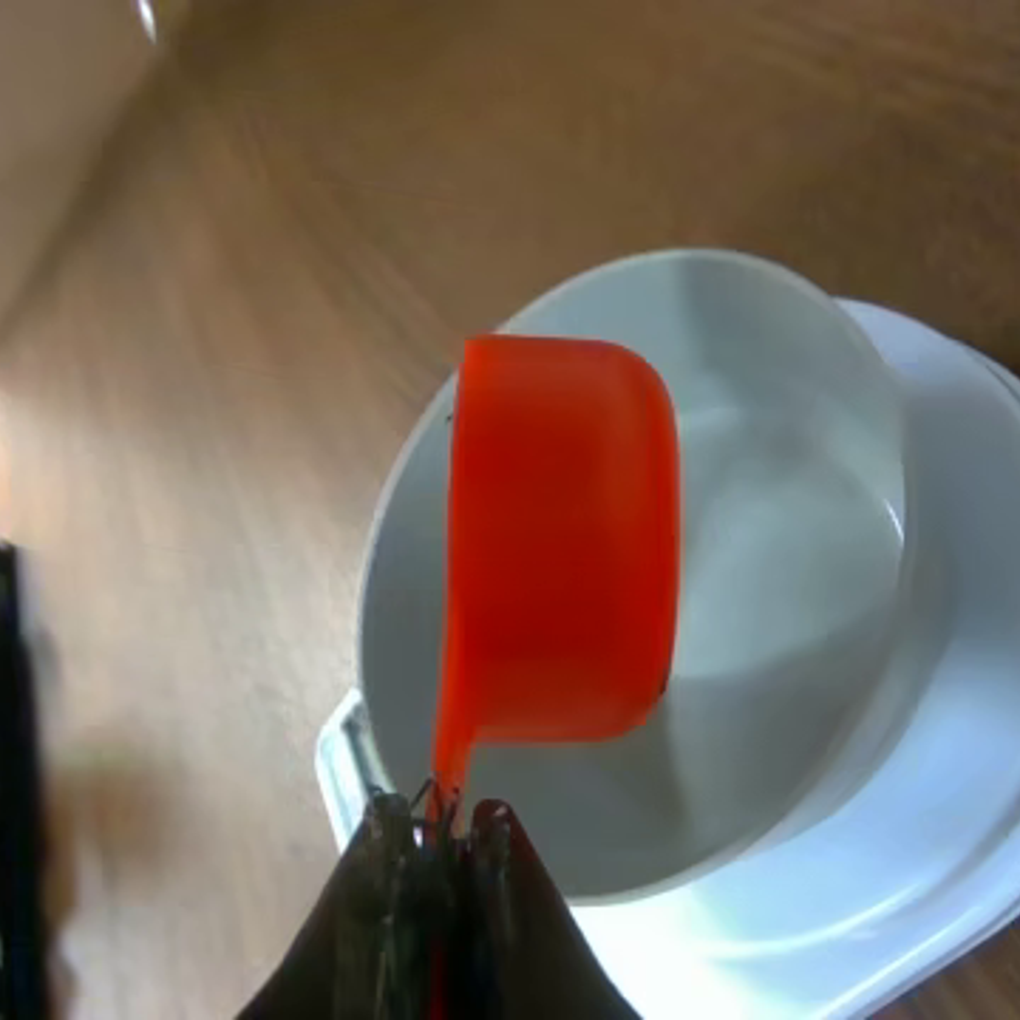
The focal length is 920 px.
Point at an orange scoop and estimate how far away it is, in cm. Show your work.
Pixel: (562, 525)
Edges: (552, 741), (574, 342)
Size in pixels = √((574 − 552)² + (741 − 342)²) = 400 px
Actual size ≈ 4.8 cm
Distance = focal length × actual size ÷ size in pixels = 920 × 4.8 ÷ 400 = 11.0 cm
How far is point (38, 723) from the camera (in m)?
0.529
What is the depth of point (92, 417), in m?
0.631
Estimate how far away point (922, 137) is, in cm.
24.4
